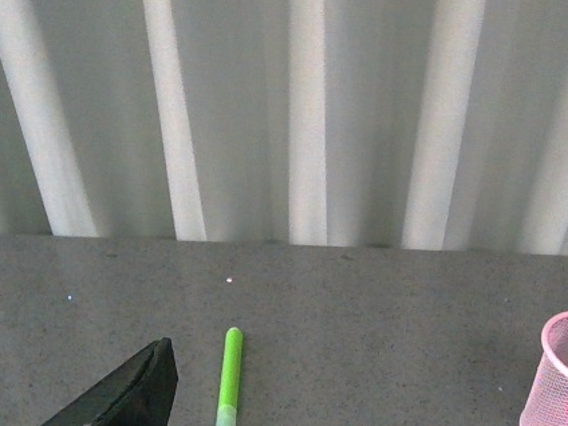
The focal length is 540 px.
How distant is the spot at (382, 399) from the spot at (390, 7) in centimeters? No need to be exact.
39 cm
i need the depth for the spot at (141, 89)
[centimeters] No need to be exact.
64 cm
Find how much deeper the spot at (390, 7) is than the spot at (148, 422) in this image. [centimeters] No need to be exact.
47 cm
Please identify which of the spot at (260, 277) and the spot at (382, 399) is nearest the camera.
the spot at (382, 399)
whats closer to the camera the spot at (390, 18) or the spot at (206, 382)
the spot at (206, 382)
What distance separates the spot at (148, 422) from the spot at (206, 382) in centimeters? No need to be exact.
40 cm
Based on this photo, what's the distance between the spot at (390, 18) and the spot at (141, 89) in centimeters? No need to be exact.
29 cm
